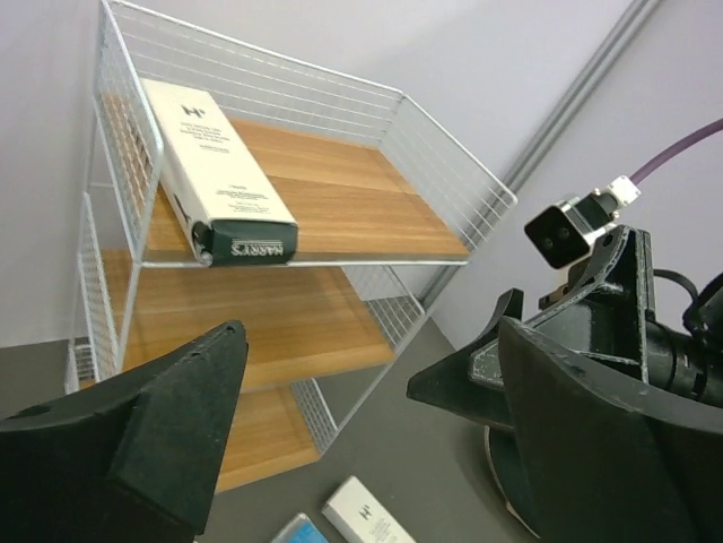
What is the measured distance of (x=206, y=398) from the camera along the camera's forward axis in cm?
10.8

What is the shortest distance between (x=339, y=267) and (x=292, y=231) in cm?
33.0

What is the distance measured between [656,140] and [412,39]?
45.6 centimetres

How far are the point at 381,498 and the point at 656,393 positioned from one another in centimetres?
65.5

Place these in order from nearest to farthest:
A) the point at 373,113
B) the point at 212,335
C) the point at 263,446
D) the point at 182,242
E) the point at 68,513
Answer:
1. the point at 68,513
2. the point at 212,335
3. the point at 182,242
4. the point at 373,113
5. the point at 263,446

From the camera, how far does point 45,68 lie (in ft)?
1.29

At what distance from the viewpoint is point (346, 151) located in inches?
18.78

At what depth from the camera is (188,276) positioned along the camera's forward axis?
0.47 metres

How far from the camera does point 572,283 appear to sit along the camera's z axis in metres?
0.27

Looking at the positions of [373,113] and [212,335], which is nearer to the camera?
[212,335]

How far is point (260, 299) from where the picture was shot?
0.49 metres

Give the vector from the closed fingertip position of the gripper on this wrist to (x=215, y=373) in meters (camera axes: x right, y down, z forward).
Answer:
(-0.040, 0.007, -0.035)

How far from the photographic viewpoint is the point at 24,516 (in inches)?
2.26

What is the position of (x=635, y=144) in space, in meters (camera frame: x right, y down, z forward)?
(0.458, -0.218, 0.747)

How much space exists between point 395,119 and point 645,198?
1.538ft

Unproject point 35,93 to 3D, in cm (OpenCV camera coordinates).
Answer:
(-30.6, -16.5, 40.2)

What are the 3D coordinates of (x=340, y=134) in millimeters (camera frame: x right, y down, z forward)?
(-34, -174, 557)

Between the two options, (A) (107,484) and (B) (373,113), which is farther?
(B) (373,113)

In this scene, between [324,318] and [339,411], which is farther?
[339,411]

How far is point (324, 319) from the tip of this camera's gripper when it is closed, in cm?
36.5

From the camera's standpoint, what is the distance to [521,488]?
2.372 ft

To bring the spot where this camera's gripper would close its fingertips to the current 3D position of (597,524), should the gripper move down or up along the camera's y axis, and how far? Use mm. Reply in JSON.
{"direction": "down", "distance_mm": 26}

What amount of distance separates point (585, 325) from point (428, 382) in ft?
0.33

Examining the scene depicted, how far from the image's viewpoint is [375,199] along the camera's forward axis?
0.42m

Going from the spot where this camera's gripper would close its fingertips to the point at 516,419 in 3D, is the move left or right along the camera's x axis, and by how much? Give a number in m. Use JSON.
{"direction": "right", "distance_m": 0.040}

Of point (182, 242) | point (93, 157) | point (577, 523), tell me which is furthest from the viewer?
point (93, 157)

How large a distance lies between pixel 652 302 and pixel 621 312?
0.02 metres
